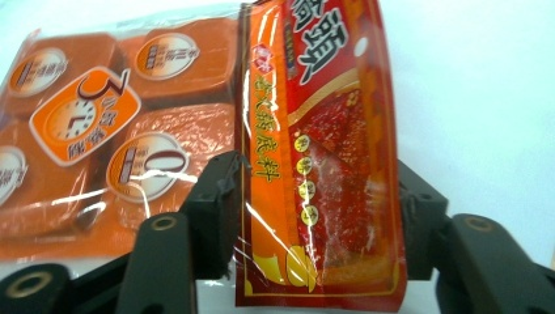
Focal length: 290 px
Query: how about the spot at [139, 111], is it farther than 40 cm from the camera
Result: no
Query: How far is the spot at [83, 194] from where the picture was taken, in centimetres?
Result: roughly 13.5 cm
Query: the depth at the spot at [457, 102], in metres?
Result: roughly 0.148 m
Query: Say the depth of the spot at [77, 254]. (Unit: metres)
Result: roughly 0.135 m
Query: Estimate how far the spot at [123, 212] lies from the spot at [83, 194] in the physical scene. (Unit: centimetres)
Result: roughly 2.3 cm
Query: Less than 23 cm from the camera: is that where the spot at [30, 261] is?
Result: yes
